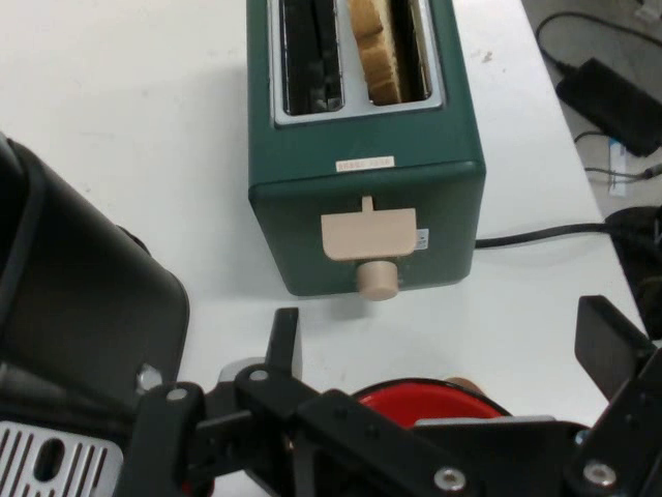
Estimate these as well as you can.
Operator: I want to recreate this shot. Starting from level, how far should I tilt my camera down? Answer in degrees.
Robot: 63 degrees
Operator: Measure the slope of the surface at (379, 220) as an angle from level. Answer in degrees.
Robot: 3 degrees
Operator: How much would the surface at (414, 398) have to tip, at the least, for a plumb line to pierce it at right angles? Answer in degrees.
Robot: 58 degrees
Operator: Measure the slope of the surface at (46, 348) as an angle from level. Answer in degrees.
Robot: 88 degrees
